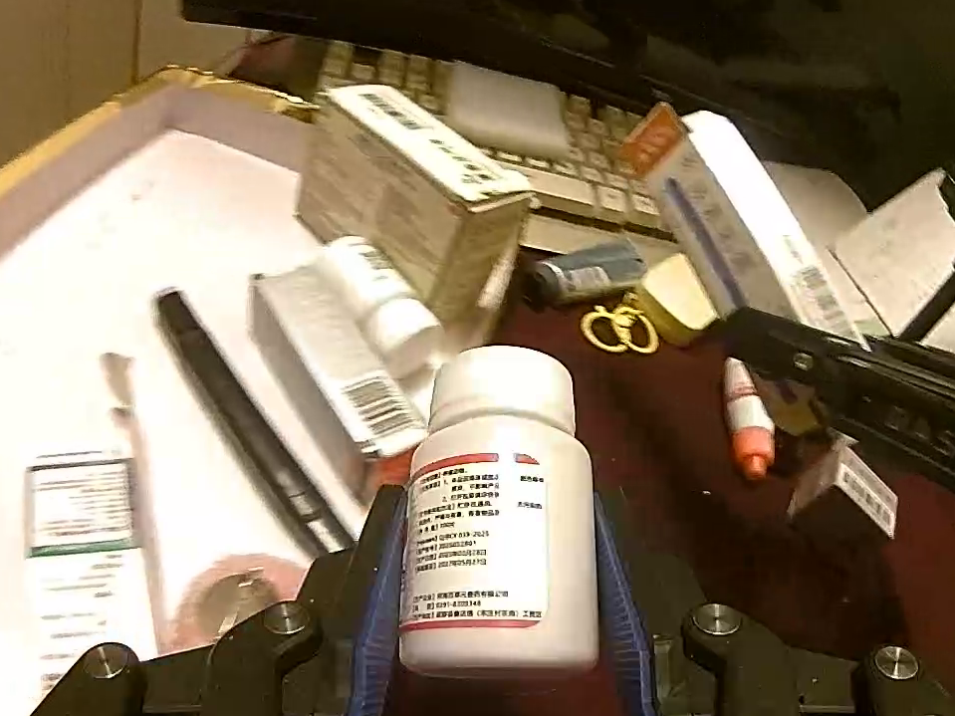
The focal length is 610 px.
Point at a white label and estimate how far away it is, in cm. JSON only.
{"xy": [479, 511], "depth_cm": 9.4}
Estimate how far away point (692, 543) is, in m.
0.24
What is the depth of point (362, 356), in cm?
21.1
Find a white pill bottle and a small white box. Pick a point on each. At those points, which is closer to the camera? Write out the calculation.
White pill bottle: at (501, 574), depth ~ 8.7 cm
Small white box: at (744, 241), depth ~ 20.3 cm
Depths: 8.7 < 20.3
Answer: white pill bottle
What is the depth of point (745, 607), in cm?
22.3
